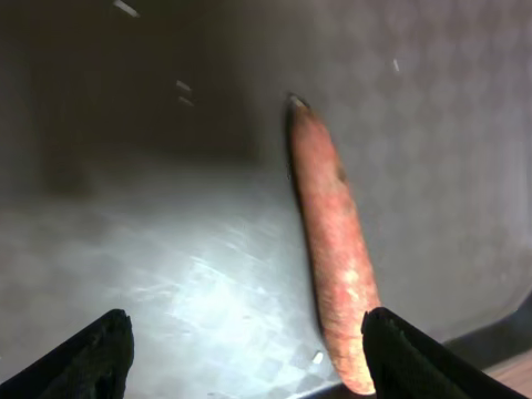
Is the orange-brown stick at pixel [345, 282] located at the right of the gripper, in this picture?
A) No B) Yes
B
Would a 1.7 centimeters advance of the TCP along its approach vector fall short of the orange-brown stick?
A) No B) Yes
B
